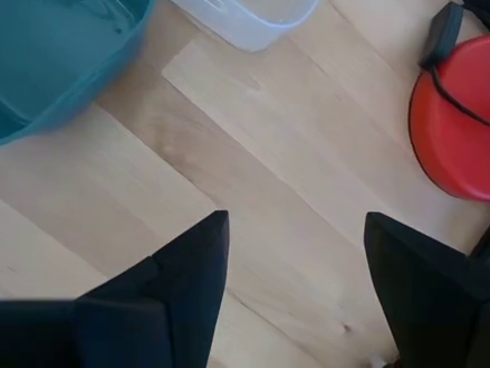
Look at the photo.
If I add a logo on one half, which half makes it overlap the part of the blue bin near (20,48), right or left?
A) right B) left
B)
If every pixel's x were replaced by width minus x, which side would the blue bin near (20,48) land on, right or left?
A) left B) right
B)
